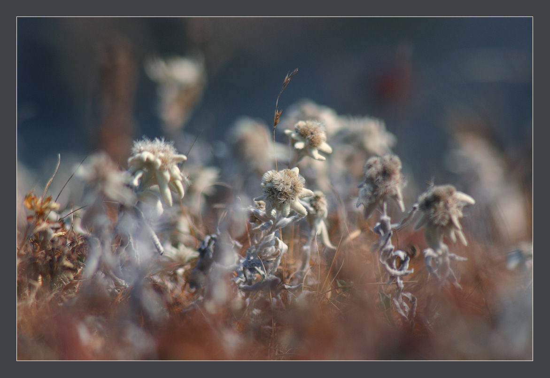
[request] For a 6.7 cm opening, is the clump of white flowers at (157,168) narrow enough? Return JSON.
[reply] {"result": true}
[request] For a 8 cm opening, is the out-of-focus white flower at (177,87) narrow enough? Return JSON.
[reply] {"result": true}
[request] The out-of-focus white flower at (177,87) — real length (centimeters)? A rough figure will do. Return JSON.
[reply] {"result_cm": 5}
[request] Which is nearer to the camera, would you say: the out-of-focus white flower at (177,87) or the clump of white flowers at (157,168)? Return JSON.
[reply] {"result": "clump of white flowers"}
